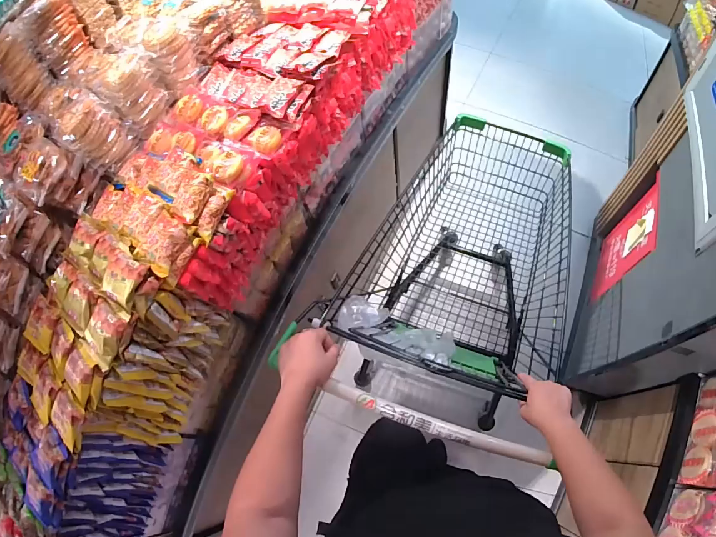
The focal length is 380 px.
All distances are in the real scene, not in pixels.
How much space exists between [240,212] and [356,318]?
316mm

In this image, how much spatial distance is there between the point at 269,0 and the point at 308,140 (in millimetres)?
426

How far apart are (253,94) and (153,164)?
0.750 feet

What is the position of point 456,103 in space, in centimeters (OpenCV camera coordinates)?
(56.3, -98.5, 208.7)

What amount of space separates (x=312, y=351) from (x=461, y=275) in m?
0.718

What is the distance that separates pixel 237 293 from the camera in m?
0.701

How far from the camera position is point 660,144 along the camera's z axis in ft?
3.080

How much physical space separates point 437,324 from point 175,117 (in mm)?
911

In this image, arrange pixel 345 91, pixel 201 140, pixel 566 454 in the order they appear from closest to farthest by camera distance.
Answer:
pixel 566 454, pixel 201 140, pixel 345 91

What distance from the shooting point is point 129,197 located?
1.878 ft

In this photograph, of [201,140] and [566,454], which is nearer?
[566,454]

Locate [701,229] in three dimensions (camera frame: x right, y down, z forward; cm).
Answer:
(75.5, -7.4, 59.5)

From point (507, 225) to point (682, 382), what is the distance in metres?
0.740

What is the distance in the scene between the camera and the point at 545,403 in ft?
1.772

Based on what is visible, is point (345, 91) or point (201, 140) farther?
point (345, 91)

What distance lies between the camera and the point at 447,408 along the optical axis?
1.407 metres

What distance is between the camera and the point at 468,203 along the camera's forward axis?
1.197 metres

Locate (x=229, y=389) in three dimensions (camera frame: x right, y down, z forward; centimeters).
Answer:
(-31.7, 28.8, 85.6)

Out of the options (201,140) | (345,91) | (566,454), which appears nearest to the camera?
(566,454)

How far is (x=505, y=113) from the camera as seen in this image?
2005mm

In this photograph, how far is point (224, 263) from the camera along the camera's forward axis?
0.637 m

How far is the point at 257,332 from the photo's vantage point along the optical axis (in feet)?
2.999

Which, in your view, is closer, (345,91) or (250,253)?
(250,253)
